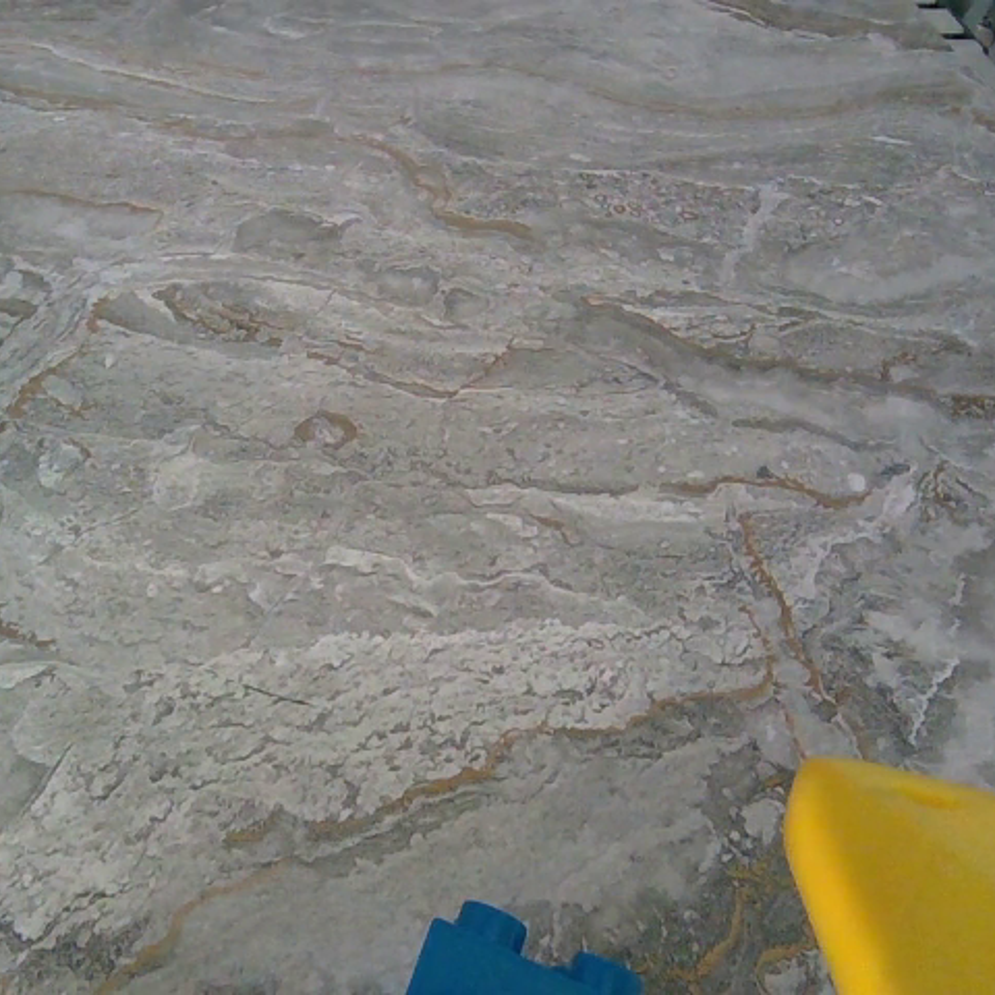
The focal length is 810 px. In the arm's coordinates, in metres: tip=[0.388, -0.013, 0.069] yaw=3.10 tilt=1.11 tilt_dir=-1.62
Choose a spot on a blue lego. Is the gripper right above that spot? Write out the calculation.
Blue lego: at (469, 954)
Spot straight below the gripper: (388, 905)
Offset right in the image ≈ 0.010 m
Offset up in the image ≈ -0.012 m
Image right, in the arm's axes = (cos(yaw), sin(yaw)) = (cos(3.10), sin(3.10)) = (-0.999, 0.042)
Image up, in the arm's axes = (-sin(yaw), cos(yaw)) = (-0.042, -0.999)
Move = offset right × image right + offset up × image up = 0.010 × (-0.999, 0.042) + (-0.012) × (-0.042, -0.999) = (-0.009, 0.012) m
Goal = tip + move = (0.388, -0.013) + (-0.009, 0.012) = (0.379, -0.001) m
Distance to move = √((-0.009)² + 0.012²) = 0.015 m
Lined up (within 0.02 m)? 0.015 < 0.02, so yes
